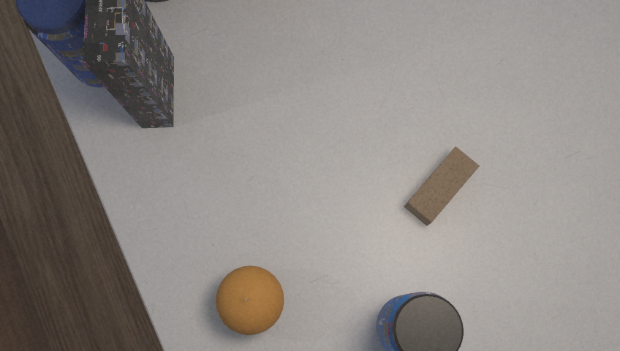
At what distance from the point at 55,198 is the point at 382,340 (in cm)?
95.9

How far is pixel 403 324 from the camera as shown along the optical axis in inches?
21.41

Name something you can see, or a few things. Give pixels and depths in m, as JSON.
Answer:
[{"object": "box", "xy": [131, 59], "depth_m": 0.539}]

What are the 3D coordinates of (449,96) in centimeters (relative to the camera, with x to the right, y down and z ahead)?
(15.9, -9.0, 71.8)

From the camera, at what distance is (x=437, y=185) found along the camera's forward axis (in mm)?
667

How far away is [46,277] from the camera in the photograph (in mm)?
1315

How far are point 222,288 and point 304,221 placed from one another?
121mm

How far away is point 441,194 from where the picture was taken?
0.67m

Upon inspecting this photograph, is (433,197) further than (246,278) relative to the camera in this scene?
Yes

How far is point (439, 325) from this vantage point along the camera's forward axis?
0.54 meters

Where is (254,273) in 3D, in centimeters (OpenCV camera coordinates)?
(-5.5, 9.6, 62.2)

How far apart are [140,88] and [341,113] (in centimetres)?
23.2

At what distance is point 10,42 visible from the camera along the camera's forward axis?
1.43 m

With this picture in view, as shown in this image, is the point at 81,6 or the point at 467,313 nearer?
the point at 81,6

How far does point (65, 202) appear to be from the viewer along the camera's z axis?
1.35m

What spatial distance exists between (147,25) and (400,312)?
0.36 meters

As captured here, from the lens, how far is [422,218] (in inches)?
26.48

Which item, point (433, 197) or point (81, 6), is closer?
point (81, 6)
